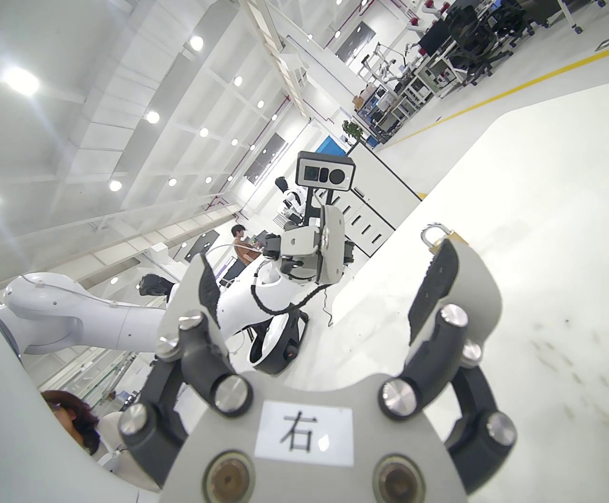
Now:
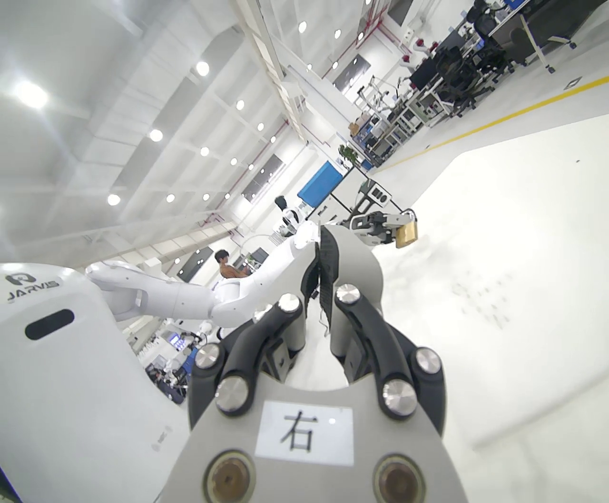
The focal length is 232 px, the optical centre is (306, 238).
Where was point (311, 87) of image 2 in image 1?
[313, 59]
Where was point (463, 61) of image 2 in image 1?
[478, 23]
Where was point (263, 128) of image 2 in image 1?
[263, 105]
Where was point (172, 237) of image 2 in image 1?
[177, 222]
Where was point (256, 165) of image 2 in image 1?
[258, 146]
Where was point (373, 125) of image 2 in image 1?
[378, 97]
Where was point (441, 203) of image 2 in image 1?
[488, 182]
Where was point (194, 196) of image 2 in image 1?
[196, 179]
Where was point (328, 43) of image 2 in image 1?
[329, 10]
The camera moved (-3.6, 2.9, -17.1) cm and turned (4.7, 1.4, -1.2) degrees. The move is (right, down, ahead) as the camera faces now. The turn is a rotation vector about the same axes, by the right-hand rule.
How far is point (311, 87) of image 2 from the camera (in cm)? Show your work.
Same point in image 1: (313, 59)
Lens distortion: small
Without the rotation = (313, 59) rotated by (-4.7, -1.4, 1.2) degrees = (310, 88)
Disparity in x = 310 - 311 = -1 px, too small to triangulate
Estimated depth ~ 442.1 cm
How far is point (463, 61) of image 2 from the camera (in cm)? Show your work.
Same point in image 1: (478, 23)
Lens distortion: too large to triangulate
Estimated depth ~ 337.3 cm
